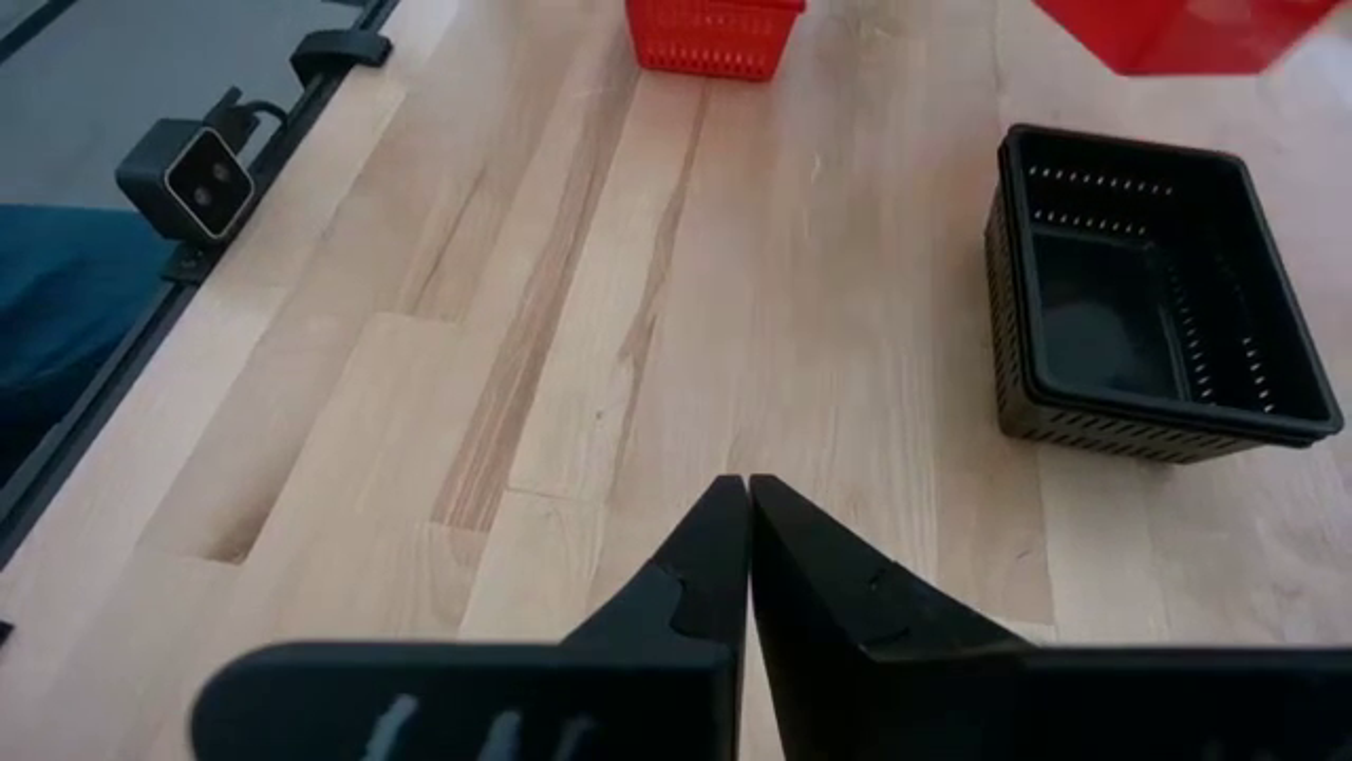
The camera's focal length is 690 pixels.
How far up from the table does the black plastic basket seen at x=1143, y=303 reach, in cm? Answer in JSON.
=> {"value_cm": 6.4}
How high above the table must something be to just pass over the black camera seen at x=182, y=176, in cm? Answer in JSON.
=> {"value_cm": 5.1}
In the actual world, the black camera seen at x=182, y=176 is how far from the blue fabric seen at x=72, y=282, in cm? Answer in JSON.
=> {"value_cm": 46.8}
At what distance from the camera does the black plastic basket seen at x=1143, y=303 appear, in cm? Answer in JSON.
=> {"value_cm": 34.8}
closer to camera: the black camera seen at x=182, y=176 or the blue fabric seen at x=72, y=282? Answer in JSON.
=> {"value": "black camera"}
